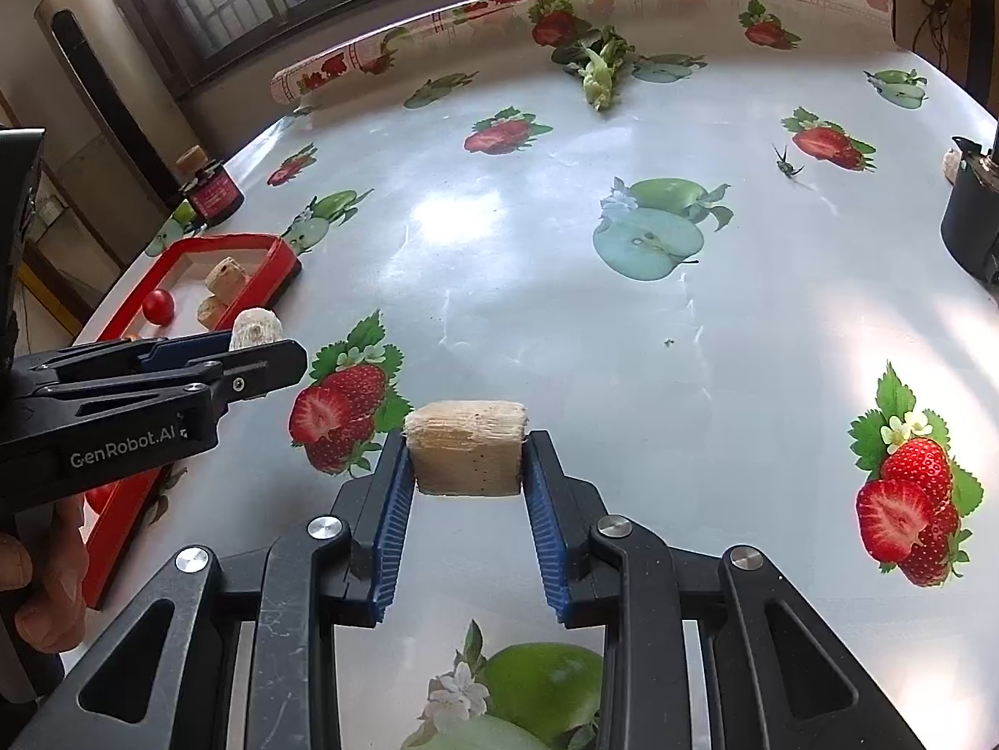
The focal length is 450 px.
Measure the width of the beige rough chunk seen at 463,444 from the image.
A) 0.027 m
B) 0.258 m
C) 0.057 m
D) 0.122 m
A) 0.027 m
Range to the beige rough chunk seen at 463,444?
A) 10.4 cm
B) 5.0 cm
A) 10.4 cm
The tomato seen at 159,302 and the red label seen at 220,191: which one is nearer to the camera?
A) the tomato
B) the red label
A) the tomato
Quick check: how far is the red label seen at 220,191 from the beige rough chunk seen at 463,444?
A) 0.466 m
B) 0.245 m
A) 0.466 m
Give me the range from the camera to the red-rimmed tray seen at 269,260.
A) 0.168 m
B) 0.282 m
B) 0.282 m
